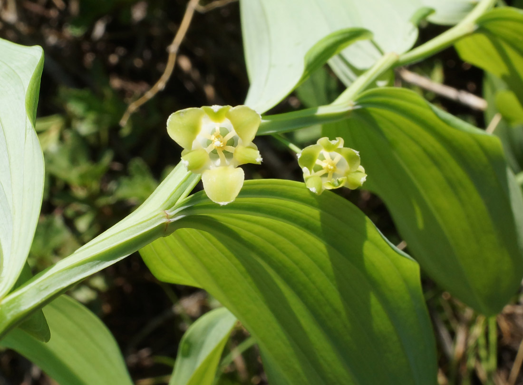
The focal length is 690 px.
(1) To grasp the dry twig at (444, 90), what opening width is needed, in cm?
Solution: around 0.2 cm
